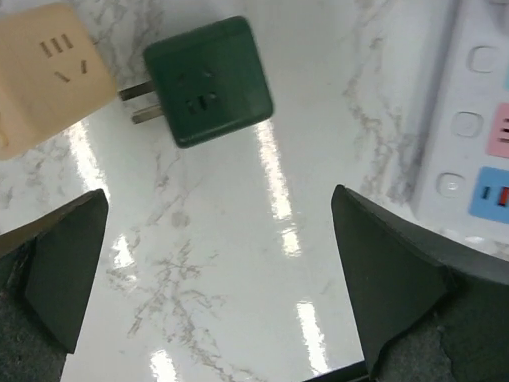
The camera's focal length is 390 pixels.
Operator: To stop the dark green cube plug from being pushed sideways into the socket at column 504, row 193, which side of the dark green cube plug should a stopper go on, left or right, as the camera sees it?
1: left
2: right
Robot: 2
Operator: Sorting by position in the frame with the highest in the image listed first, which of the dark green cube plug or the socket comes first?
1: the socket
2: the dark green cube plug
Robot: 2
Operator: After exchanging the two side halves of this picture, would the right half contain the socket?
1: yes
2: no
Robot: 2
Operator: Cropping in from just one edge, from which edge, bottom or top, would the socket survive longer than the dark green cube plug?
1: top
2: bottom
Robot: 1
